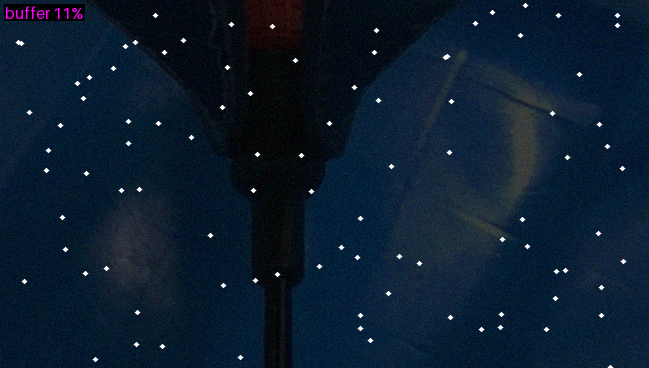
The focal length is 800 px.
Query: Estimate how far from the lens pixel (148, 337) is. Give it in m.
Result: ~0.177 m
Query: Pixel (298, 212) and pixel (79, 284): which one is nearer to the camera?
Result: pixel (298, 212)
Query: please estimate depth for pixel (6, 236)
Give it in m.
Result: ~0.184 m
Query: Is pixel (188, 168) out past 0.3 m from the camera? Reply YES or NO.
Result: NO
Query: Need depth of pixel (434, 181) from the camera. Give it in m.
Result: ~0.196 m
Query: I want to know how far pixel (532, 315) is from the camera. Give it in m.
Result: ~0.184 m
